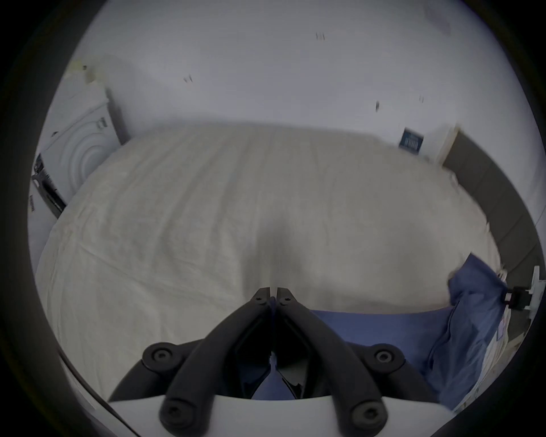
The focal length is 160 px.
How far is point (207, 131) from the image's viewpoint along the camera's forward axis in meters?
0.628

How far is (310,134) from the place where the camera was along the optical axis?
634 millimetres

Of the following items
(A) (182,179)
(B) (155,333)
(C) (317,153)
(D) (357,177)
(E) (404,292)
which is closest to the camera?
(B) (155,333)

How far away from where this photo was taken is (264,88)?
60.6 cm

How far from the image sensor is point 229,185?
0.370 metres

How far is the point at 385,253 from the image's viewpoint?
10.72 inches

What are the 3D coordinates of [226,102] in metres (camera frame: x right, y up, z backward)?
(-0.242, 0.595, -0.664)

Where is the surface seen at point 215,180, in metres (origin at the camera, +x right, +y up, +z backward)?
(-0.144, 0.095, -0.380)

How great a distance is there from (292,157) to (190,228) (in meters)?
0.358

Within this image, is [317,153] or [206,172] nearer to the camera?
[206,172]

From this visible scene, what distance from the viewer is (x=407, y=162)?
0.574m

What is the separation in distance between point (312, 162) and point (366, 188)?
0.177 meters

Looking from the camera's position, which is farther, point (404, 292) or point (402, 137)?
point (402, 137)

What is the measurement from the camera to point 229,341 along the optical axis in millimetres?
53

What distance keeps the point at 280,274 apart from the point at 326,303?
8.5cm

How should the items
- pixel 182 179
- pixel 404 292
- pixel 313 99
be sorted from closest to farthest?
pixel 404 292, pixel 182 179, pixel 313 99

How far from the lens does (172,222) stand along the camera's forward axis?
0.291 metres

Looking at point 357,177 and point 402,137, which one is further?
point 402,137

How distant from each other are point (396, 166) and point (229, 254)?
69.1 centimetres

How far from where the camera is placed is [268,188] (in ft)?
1.214

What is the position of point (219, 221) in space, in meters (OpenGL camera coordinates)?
(-0.104, -0.005, -0.301)

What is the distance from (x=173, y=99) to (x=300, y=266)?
3.381 ft

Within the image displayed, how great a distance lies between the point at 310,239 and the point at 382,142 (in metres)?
0.832
